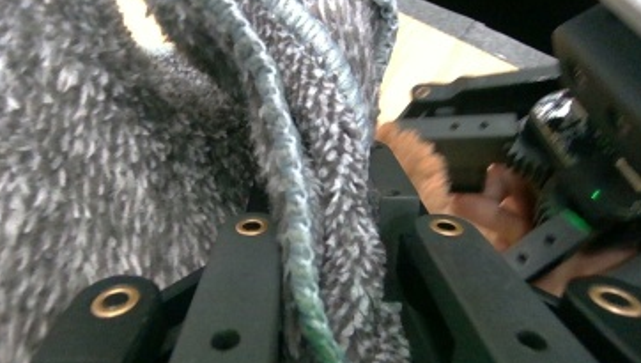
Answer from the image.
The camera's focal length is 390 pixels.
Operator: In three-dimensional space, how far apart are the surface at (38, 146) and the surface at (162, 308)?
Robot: 2.0 inches
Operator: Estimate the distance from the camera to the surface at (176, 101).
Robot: 3.8 inches
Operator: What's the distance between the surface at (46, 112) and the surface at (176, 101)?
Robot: 1.1 inches
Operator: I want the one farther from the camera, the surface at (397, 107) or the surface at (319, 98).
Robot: The surface at (397, 107)
